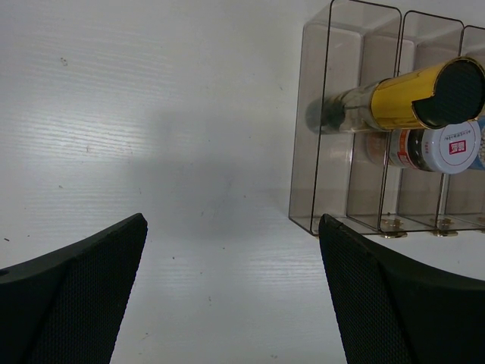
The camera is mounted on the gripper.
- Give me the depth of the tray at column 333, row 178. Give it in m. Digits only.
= 0.363
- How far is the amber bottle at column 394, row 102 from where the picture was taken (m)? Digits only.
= 0.208
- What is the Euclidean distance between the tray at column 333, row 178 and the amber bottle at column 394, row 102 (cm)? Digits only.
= 16.3
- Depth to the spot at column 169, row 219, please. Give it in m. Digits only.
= 0.317
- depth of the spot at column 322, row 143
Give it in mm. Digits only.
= 353
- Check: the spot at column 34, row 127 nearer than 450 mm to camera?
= Yes.
